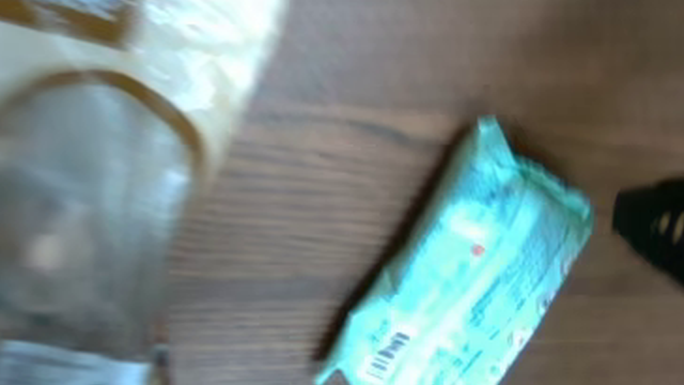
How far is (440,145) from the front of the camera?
26.7cm

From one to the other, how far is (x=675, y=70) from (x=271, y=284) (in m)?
0.217

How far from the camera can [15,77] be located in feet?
0.624

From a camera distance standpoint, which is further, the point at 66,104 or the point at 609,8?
the point at 609,8

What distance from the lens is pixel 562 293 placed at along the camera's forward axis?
29.8cm

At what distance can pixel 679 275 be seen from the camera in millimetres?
181

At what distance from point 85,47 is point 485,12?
15.9cm

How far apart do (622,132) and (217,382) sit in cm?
22.1

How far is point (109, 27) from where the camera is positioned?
0.197 m

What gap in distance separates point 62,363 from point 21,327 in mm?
18

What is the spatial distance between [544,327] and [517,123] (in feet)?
0.338

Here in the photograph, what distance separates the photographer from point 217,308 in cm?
25.0

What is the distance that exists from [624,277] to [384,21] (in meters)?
0.179

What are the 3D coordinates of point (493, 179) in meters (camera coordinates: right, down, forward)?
(0.061, -0.005, 0.246)

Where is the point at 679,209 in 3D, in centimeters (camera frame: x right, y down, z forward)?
(10.1, 0.5, 18.1)

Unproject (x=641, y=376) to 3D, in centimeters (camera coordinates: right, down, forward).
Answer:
(16.3, 10.0, 32.1)

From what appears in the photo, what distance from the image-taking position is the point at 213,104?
21.6 cm

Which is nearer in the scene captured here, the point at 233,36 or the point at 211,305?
the point at 233,36

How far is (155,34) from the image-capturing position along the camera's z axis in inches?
7.97

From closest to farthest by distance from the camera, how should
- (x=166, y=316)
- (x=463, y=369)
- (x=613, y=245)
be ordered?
1. (x=166, y=316)
2. (x=463, y=369)
3. (x=613, y=245)

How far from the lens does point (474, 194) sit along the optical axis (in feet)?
0.805

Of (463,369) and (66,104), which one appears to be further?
(463,369)

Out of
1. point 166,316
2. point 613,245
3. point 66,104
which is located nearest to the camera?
point 66,104
